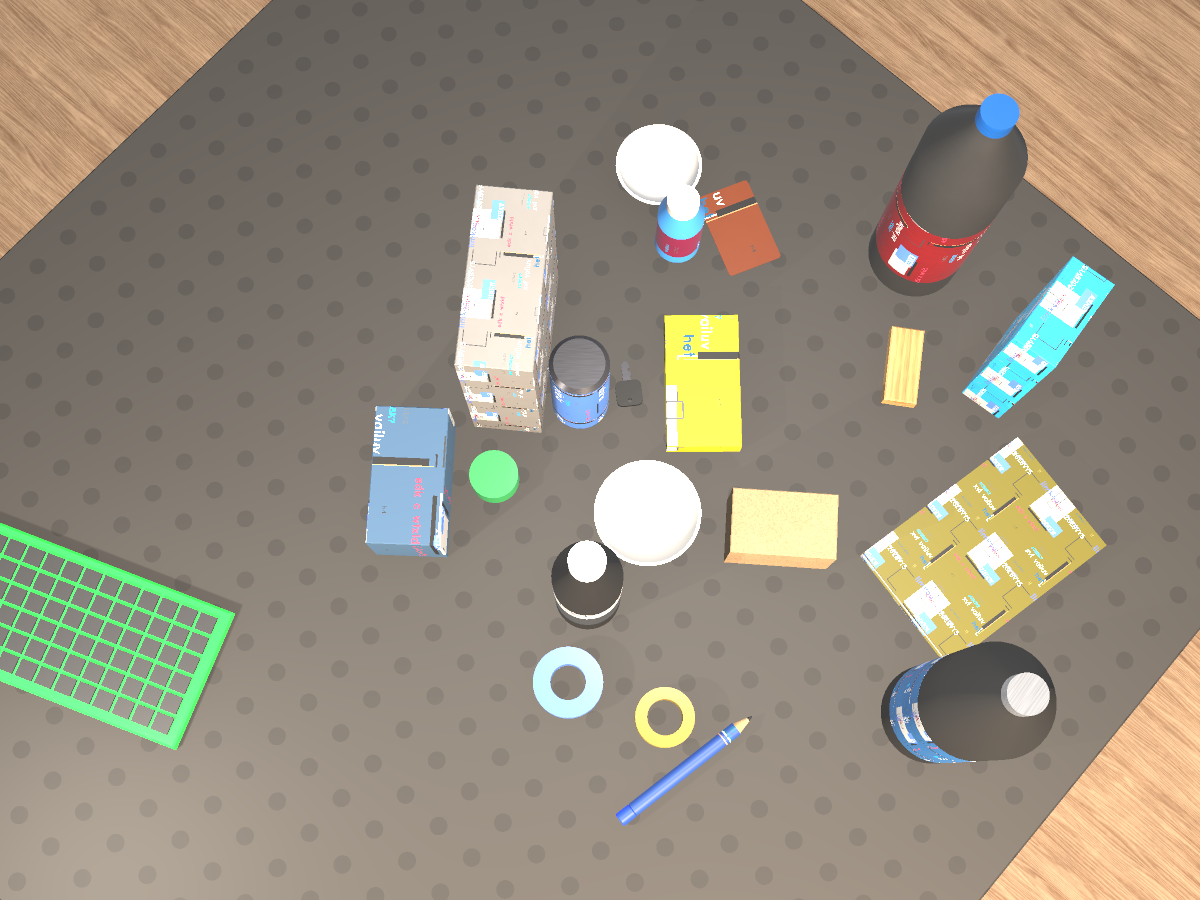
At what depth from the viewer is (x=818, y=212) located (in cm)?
144.3

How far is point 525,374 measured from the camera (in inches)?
47.02

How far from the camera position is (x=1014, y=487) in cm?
136.9

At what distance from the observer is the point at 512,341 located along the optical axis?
1.190 meters

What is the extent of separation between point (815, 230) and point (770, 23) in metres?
0.224

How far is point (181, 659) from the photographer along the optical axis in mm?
1328

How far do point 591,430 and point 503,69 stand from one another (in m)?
0.380

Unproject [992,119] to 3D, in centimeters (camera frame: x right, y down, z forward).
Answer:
(29.9, -25.2, 112.9)

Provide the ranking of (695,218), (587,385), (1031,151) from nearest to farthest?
(587,385)
(695,218)
(1031,151)

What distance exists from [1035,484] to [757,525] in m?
0.272

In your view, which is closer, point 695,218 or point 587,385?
point 587,385

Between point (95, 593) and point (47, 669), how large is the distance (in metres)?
0.078

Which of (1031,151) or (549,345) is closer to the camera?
(549,345)

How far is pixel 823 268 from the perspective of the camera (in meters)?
1.430

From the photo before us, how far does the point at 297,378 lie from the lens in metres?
1.404

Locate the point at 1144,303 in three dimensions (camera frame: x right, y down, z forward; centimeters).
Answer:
(52.4, -14.1, 142.4)

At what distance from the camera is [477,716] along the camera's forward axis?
1336 mm
